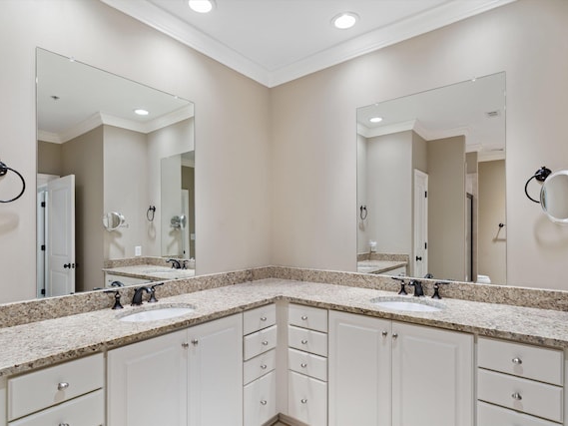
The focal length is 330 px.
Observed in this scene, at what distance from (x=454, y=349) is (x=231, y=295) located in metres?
1.36

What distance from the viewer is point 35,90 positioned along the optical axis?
1674mm

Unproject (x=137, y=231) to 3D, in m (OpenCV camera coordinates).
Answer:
(-0.95, 0.12, 2.14)

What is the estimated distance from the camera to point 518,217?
1.94m

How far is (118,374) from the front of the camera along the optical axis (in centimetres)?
144

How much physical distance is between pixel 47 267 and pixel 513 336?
224 cm

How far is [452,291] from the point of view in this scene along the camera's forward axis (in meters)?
2.12

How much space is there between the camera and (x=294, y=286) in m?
2.59

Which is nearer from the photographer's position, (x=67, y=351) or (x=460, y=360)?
(x=67, y=351)

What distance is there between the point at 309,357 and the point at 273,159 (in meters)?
1.76

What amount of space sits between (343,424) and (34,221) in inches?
80.5

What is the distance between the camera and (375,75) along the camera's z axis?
98.2 inches

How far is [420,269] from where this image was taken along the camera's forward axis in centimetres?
227

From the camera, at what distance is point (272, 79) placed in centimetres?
308

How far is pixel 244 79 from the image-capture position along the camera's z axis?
2869 millimetres

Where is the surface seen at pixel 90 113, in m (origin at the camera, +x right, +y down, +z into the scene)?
(-1.13, -0.58, 1.94)

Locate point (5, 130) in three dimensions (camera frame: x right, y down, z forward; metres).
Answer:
(-1.32, -0.39, 1.56)

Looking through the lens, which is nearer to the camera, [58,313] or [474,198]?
[58,313]

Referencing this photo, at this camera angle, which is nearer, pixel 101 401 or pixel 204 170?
pixel 101 401

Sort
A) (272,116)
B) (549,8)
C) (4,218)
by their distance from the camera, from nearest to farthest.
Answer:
(4,218)
(549,8)
(272,116)

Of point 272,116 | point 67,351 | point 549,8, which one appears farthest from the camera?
point 272,116

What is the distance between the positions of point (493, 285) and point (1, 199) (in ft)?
8.72

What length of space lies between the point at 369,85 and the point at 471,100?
729 millimetres
